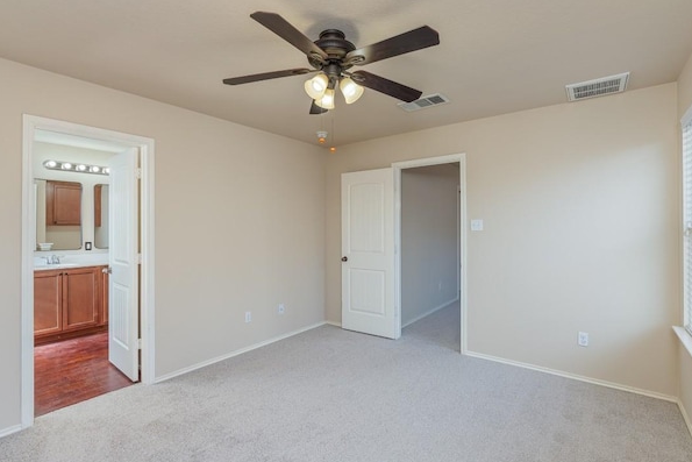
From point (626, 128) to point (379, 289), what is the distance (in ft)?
9.37

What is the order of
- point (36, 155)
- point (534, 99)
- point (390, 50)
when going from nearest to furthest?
point (390, 50), point (534, 99), point (36, 155)

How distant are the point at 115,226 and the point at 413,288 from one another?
3667mm

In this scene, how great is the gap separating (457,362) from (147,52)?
3.61m

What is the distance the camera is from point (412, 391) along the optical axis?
293 cm

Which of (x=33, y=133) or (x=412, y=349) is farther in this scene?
(x=412, y=349)

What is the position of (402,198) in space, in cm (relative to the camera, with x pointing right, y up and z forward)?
(78, 45, 487)

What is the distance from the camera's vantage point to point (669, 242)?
277 centimetres

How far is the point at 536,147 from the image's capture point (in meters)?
3.33

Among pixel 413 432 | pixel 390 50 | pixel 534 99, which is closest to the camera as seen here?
pixel 390 50

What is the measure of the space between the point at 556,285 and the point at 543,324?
380mm

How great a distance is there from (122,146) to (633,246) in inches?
172

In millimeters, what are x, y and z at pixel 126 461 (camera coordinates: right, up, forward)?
(-1265, -1324, 2084)

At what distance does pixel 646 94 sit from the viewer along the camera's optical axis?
111 inches

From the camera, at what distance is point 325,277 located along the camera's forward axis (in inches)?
195

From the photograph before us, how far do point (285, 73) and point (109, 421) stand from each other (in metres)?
2.59

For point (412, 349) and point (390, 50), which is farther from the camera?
point (412, 349)

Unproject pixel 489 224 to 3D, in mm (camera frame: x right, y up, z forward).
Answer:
(1451, 73, 3622)

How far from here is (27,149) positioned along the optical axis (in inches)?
95.8

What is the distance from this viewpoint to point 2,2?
5.75ft

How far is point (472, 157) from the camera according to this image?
3.70 meters

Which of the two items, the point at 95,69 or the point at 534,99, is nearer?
the point at 95,69

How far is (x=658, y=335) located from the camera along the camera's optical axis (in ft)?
9.27
